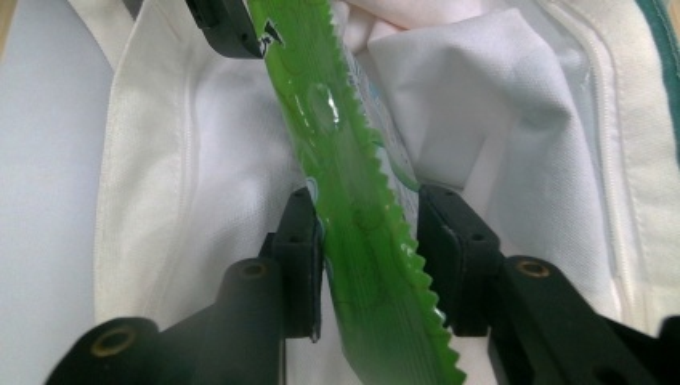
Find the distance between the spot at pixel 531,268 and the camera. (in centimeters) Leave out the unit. 7.1
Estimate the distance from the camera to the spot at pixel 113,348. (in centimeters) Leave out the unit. 5.4
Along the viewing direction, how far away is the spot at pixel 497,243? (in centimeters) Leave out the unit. 7.4
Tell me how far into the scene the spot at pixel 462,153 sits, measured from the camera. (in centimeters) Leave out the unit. 20.1
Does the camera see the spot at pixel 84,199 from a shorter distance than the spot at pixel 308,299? no
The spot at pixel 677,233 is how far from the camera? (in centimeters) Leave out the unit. 14.1
